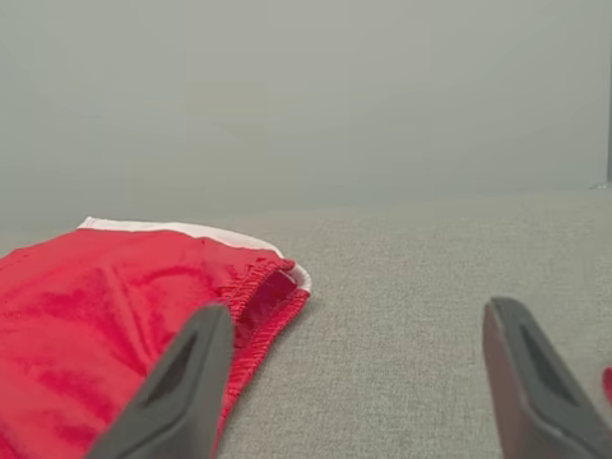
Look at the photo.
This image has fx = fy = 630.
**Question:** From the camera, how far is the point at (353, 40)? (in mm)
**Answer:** I'd estimate 705 mm.

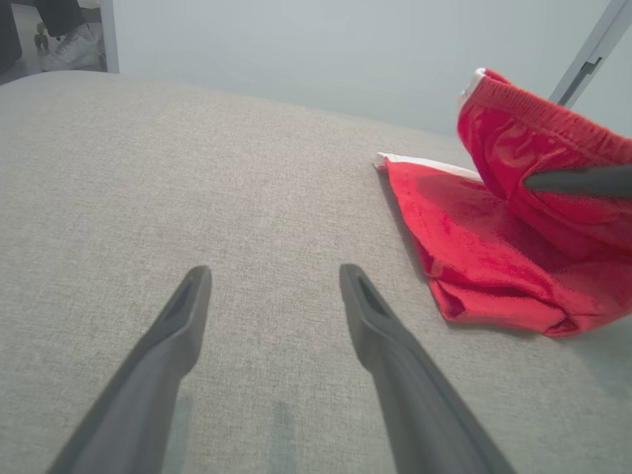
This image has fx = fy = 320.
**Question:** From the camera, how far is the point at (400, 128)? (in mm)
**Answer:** I'd estimate 431 mm.

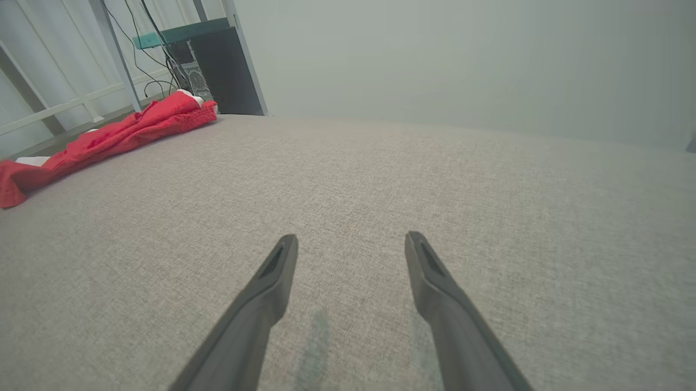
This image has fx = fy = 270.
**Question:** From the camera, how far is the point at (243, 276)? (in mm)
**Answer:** I'd estimate 159 mm.

